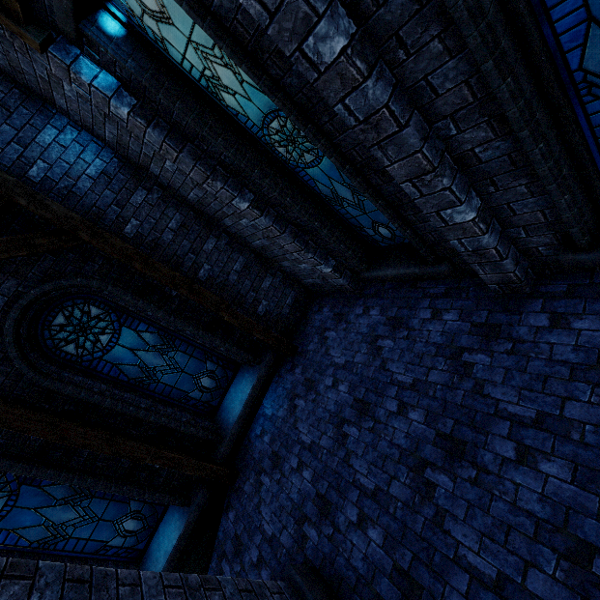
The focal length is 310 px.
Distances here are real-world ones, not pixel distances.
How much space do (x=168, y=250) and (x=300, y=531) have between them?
5.26 m

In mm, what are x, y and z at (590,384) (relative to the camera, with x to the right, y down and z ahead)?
(2774, 803, 2927)

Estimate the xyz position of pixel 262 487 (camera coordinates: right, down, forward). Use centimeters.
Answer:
(-69, 343, 563)

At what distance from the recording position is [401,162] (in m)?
2.86

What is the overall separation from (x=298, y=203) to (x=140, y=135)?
244cm

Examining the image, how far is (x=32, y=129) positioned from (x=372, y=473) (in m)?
7.27

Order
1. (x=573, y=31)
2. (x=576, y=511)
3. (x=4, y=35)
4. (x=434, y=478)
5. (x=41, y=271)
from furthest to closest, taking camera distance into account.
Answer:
(x=41, y=271) > (x=4, y=35) > (x=434, y=478) > (x=576, y=511) > (x=573, y=31)

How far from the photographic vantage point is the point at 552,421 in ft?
9.84

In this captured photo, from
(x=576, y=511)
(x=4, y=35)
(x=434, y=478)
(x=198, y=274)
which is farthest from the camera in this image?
(x=198, y=274)

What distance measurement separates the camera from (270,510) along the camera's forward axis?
5.19 m

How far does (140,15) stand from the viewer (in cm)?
330

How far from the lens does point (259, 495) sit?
220 inches

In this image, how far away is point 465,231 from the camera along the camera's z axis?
3.30 meters

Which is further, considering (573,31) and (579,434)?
(579,434)

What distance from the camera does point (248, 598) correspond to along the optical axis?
122 inches

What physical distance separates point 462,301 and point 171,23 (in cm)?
481

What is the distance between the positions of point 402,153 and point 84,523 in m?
7.80

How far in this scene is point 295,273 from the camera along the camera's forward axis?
7137 mm

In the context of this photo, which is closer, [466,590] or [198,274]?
[466,590]

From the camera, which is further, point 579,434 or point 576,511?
point 579,434

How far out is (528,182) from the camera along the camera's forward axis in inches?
109

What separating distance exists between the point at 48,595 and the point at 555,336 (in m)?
5.04

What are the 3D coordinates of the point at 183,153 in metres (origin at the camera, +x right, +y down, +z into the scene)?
(-1.68, -2.11, 4.48)
